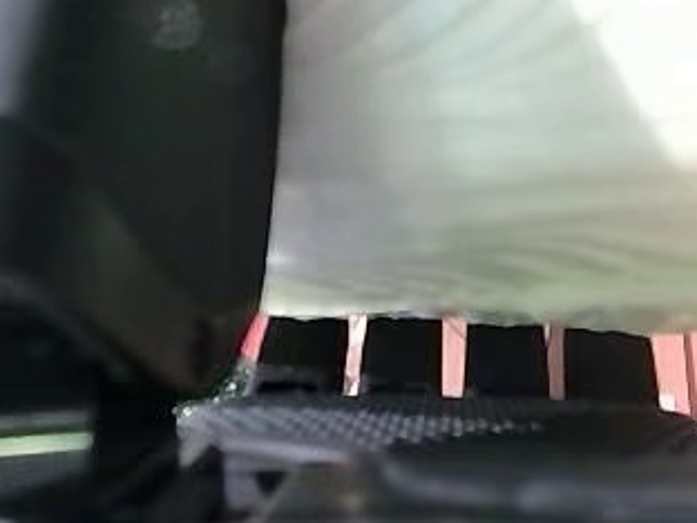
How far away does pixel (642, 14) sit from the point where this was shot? around 7.8 cm
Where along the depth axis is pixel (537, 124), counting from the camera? around 8.0 cm
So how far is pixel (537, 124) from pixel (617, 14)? around 1.7 cm
